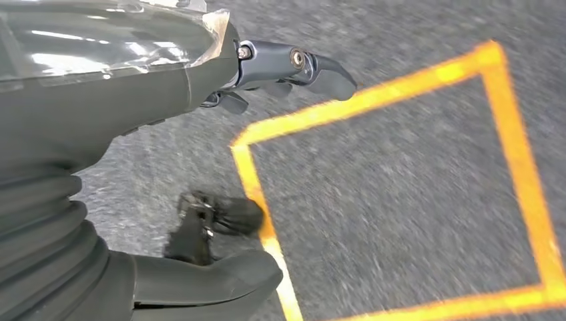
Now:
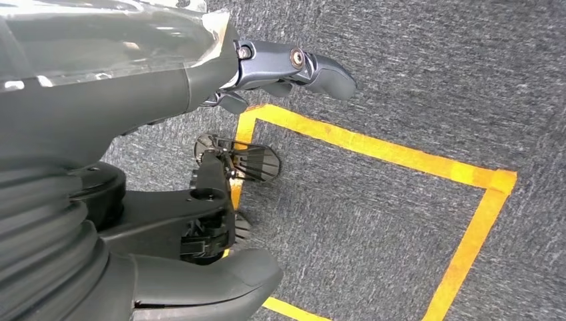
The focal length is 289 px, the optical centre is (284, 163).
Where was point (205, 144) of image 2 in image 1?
[190, 200]
